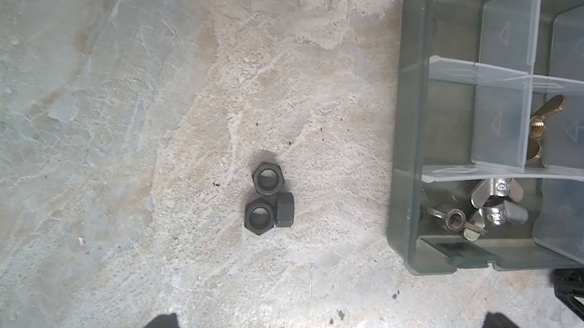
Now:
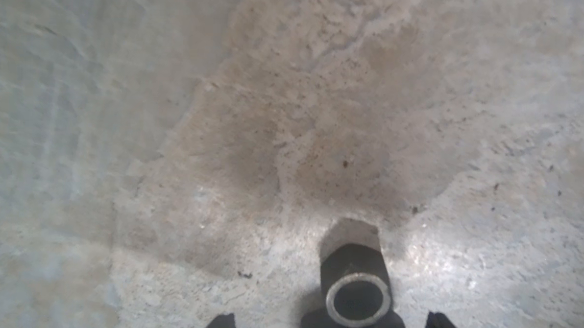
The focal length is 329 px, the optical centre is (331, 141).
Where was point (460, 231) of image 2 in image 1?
[311, 151]
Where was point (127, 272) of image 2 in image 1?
[158, 189]
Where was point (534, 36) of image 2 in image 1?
[319, 69]
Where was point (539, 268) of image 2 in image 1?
[351, 167]
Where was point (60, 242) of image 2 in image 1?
[127, 174]
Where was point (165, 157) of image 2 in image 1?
[180, 127]
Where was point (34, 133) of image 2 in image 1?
[125, 121]
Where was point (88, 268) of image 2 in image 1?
[139, 188]
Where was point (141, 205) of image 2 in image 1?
[168, 151]
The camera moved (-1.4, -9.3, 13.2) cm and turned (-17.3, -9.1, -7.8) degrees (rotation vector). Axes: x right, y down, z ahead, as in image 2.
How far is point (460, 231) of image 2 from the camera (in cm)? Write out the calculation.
Match in image 1: (311, 151)
Lens distortion: small
Corrected for the turn = (311, 151) rotated by (17.3, 9.1, 7.8) degrees = (370, 50)
Shift in y = 50 - 231 = -181 px
Pixels from centre = 50 - 141 = -91 px
Depth = (focal length * move down - pixels from centre * move ahead) / shift = (329 * (-9.3) - (-91) * 13.2) / (-181) = (-3059.7 - (-1201.2)) / (-181) = -1858.5 / (-181) = 10.3 cm
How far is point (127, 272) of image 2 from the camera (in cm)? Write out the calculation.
Match in image 1: (158, 189)
Lens distortion: small, but non-square pixels can throw off triangulation
Estimated depth ≈ 10.6 cm
